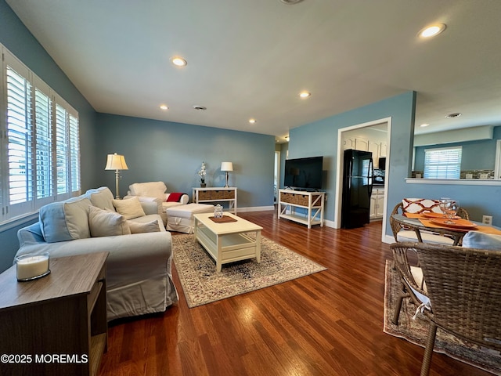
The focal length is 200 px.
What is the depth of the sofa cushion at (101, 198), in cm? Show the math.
Edges: (84, 194), (112, 194)
Real size ≈ 33.4 cm
Apparent size = 112 − 84 = 28 px
Depth = focal length × real size ÷ apparent size = 200 × 33.4 ÷ 28 = 238.6 cm
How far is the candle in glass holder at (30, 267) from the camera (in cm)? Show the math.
Edges: (16, 267), (49, 267)
Real size ≈ 15.7 cm
Apparent size = 49 − 16 = 33 px
Depth = focal length × real size ÷ apparent size = 200 × 15.7 ÷ 33 = 95.2 cm
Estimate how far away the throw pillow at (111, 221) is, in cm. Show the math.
Edges: (88, 223), (128, 223)
Real size ≈ 31.3 cm
Apparent size = 128 − 88 = 40 px
Depth = focal length × real size ÷ apparent size = 200 × 31.3 ÷ 40 = 156.5 cm
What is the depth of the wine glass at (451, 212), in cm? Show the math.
Edges: (451, 199), (451, 223)
Real size ≈ 21.9 cm
Apparent size = 223 − 199 = 24 px
Depth = focal length × real size ÷ apparent size = 200 × 21.9 ÷ 24 = 182.5 cm
